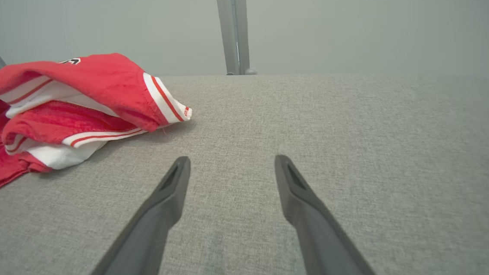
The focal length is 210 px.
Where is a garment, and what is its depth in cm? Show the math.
Location: (53, 108)
Edges: (46, 61), (83, 160)
Span in pixels = sqrt((83 - 46)**2 + (160 - 61)**2) = 106 px
Real span ~ 10.0 cm
Distance = focal length * real span / span in pixels = 210 * 10.0 / 106 = 19.8 cm
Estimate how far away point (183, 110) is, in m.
0.221
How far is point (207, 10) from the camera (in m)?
0.557
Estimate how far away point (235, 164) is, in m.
0.190
